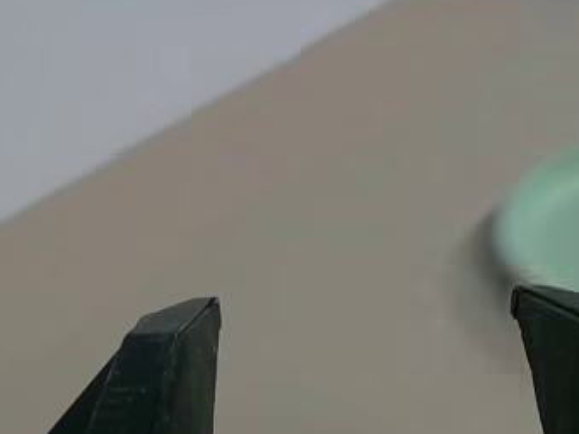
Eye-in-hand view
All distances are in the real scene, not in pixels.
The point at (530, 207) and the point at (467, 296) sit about 80 mm from each other.
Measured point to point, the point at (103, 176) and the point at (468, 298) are 357 mm apart.
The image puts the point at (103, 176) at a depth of 602 mm.
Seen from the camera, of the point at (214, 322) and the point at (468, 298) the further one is the point at (468, 298).
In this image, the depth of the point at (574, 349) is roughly 83 mm.
